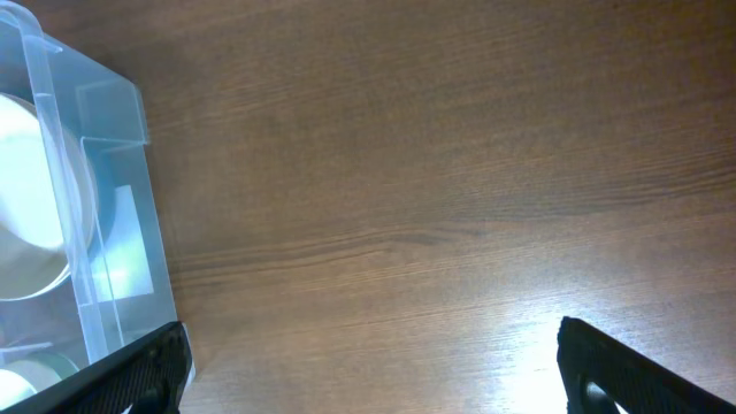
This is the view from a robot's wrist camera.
> Do you know how far the fingertips are from the container near (96,306)?
~28.6 centimetres
